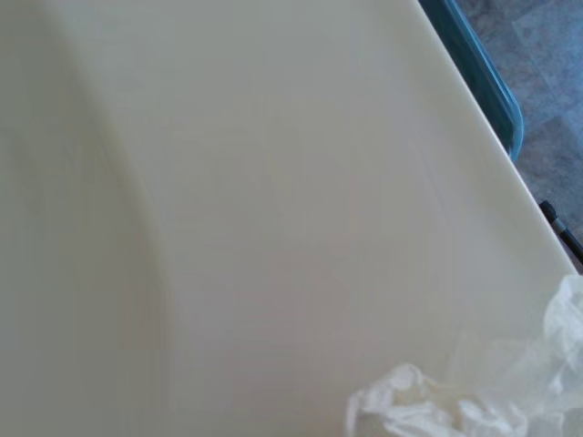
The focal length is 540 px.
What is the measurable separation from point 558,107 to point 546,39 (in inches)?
5.30

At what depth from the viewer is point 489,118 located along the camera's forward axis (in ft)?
2.206

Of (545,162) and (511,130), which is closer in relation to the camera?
(511,130)

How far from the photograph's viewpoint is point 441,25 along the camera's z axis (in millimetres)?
671

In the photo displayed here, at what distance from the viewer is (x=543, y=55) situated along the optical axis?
105.5cm

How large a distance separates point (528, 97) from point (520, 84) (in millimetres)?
30

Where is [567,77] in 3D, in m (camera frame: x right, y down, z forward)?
(0.516, -0.276, 1.057)

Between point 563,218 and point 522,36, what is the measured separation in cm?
35.5

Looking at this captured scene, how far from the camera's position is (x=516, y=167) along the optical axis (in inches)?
40.73

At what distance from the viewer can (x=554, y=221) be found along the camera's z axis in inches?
39.78

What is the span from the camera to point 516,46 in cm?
105.2

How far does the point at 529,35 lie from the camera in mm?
1056

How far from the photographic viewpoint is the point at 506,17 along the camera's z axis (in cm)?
105.4

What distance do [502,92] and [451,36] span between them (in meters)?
0.092

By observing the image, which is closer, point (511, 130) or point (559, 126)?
point (511, 130)

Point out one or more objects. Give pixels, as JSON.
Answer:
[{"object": "tissue", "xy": [474, 401]}]

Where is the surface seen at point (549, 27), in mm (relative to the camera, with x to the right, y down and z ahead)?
(483, -374, 1061)
